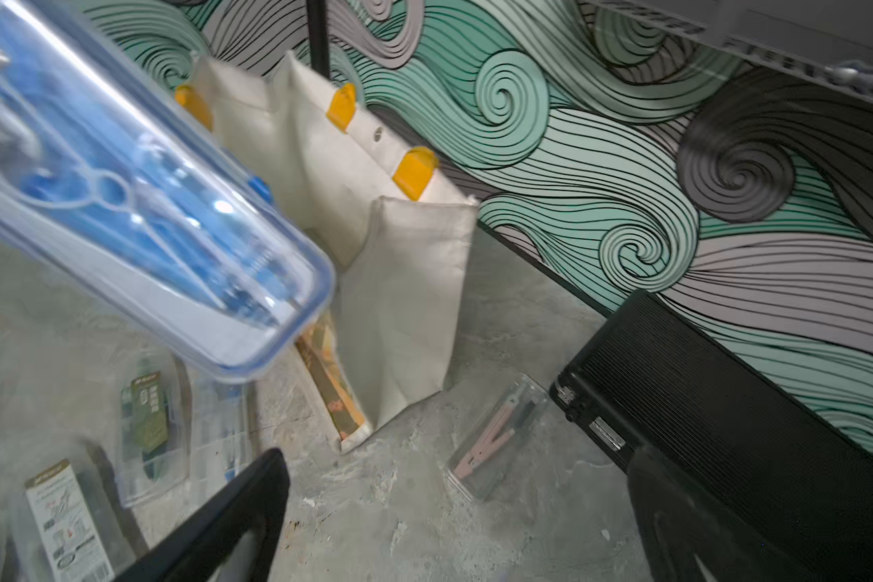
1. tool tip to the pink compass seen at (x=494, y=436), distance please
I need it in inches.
~12.0 inches
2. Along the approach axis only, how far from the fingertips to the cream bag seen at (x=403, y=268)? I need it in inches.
~6.9 inches
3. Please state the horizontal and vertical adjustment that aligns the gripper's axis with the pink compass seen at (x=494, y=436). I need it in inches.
Right: 1.8 inches / down: 8.9 inches
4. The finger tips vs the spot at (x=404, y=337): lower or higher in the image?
Lower
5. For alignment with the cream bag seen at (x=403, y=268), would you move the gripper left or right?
Left
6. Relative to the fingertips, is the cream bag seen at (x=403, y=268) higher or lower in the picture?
Higher
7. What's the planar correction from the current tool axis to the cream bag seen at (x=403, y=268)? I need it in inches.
Left: 1.5 inches / down: 1.0 inches
